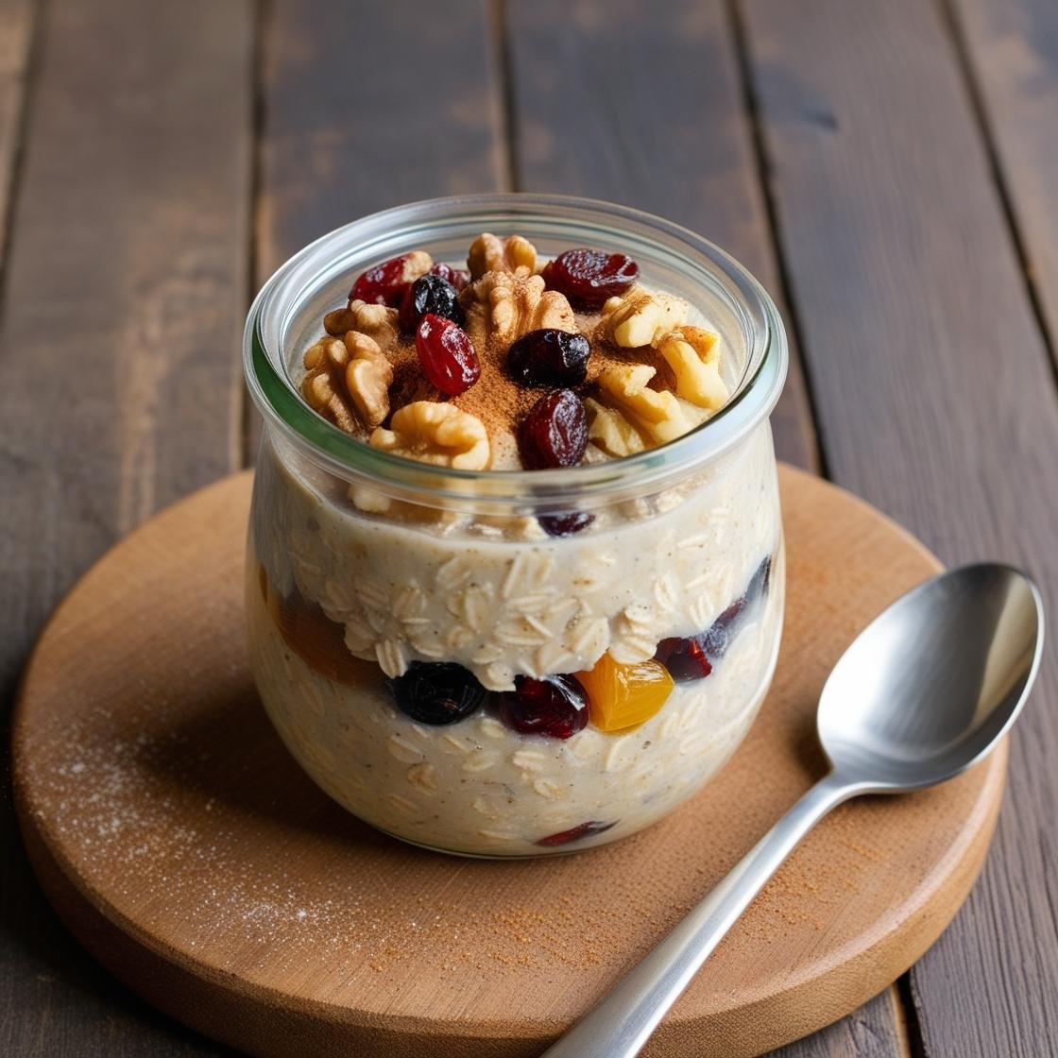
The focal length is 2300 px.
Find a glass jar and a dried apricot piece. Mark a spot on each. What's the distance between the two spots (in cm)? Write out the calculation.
Glass jar: pixel (503, 575), depth ≈ 32.2 cm
Dried apricot piece: pixel (624, 692), depth ≈ 33.5 cm
Difference across the image ≈ 2.5 cm
Depth difference = 33.5 - 32.2 = 1.3 cm
Distance = √(difference across the image² + depth difference²) = √(2.5² + 1.3²) = 2.8 cm
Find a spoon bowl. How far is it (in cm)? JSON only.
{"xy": [933, 679], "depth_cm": 39.8}
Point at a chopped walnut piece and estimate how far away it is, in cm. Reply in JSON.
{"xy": [436, 436], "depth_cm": 32.1}
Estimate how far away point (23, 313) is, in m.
0.52
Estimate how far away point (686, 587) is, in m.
0.33
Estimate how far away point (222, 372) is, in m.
0.51
